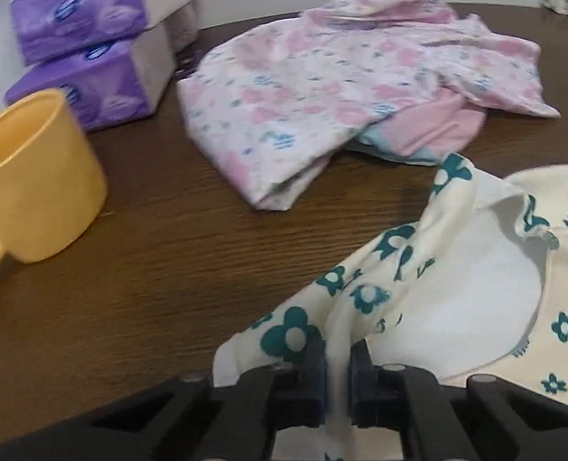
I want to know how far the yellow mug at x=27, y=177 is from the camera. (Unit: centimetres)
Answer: 20.9 centimetres
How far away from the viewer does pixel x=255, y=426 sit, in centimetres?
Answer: 7.5 centimetres
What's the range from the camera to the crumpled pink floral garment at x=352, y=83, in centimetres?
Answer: 25.7 centimetres
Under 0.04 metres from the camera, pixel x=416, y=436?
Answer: nope
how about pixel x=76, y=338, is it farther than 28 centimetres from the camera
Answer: nope
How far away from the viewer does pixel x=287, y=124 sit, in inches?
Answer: 8.8 inches
